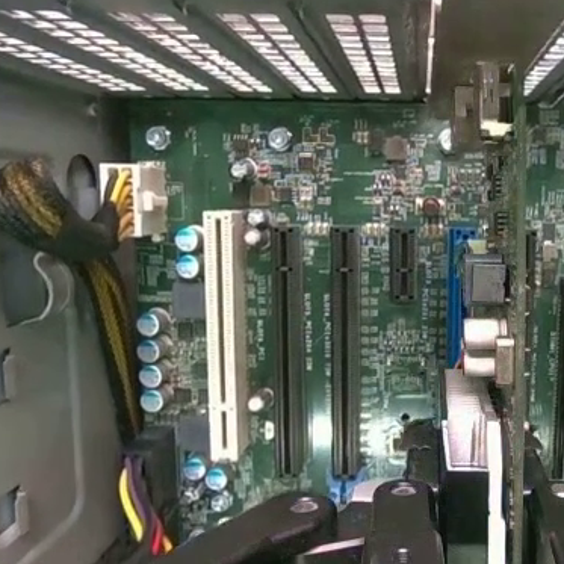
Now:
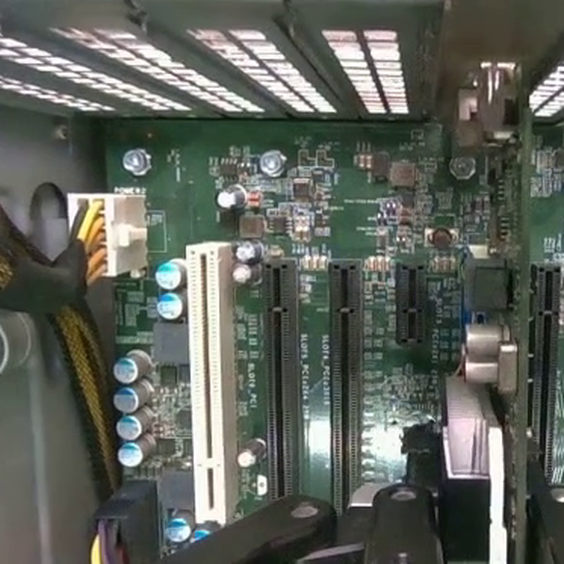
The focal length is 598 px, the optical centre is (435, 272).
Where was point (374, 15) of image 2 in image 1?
[367, 1]
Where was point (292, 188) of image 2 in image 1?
[297, 161]
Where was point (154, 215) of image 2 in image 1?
[174, 186]
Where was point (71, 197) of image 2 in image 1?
[103, 166]
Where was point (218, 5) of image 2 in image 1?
out of view
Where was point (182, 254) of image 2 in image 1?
[198, 220]
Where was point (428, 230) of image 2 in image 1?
[419, 200]
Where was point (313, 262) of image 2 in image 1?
[316, 228]
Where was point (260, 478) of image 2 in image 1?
[268, 424]
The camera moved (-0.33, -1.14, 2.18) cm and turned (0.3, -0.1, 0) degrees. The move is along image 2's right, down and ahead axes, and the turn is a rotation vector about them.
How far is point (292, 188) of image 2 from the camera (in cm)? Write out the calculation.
Match in image 1: (297, 161)
Lens distortion: small
Corrected for the turn = (297, 161) rotated by (-0.3, 0.1, 0) degrees = (298, 164)
Parallax in y = 164 − 188 = -24 px
Pixels from centre = 164 − 272 = -108 px
Depth = (focal length × move down − pixels from centre × move ahead) ÷ parallax = (598 × (-1.14) − (-108) × 2.18) ÷ (-24) = (-681.72 − (-235.44)) ÷ (-24) = -446.28 ÷ (-24) = 18.6 cm
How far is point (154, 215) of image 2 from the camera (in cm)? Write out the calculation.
Match in image 1: (174, 186)
Lens distortion: small
Corrected for the turn = (174, 186) rotated by (-0.3, 0.1, 0) degrees = (175, 189)
Parallax in y = 189 − 215 = -26 px
Pixels from centre = 189 − 272 = -83 px
Depth = (focal length × move down − pixels from centre × move ahead) ÷ parallax = (598 × (-1.14) − (-83) × 2.18) ÷ (-26) = (-681.72 − (-180.94)) ÷ (-26) = -500.78 ÷ (-26) = 19.3 cm
